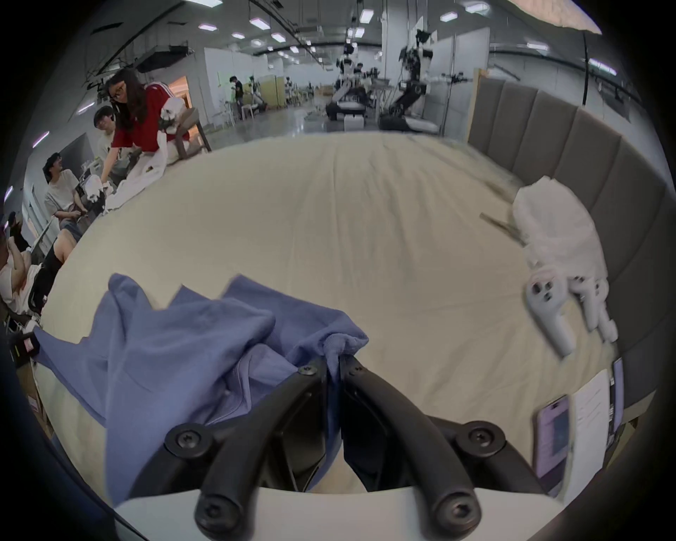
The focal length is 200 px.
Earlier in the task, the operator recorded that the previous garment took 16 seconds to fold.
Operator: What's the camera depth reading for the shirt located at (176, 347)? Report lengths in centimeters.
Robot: 15.4
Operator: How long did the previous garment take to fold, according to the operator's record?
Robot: 16 seconds
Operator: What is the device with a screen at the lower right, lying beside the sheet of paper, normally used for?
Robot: Making calls and messaging
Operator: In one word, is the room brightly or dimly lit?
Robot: Brightly
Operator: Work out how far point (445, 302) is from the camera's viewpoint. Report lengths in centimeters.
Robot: 20.5
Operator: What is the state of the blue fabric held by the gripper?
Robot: Crumpled and unfolded
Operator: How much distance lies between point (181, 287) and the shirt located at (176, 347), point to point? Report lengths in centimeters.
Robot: 9.9
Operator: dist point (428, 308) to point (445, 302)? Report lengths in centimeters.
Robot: 2.4
